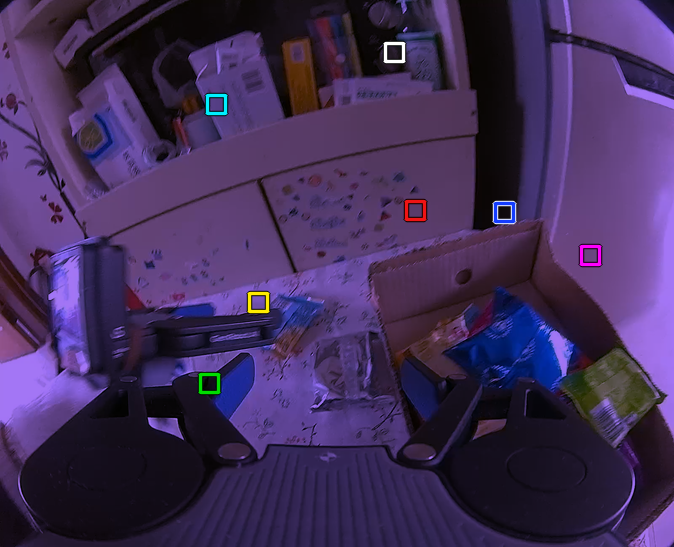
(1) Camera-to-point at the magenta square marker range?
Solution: Depth: 25.4 centimetres.
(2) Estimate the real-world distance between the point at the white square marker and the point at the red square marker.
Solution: That's roughly 20.3 centimetres.
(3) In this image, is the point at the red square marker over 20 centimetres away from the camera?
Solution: yes
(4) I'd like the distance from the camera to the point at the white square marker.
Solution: Its depth is about 29.0 centimetres.
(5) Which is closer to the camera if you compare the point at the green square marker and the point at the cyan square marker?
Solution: Closer: the point at the green square marker
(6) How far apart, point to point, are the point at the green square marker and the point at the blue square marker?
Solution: About 44.3 centimetres.
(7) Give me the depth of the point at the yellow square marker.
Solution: Roughly 38.9 centimetres.
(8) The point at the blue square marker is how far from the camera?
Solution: 39.6 centimetres from the camera.
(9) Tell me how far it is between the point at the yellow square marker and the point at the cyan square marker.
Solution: They're about 24.1 centimetres apart.
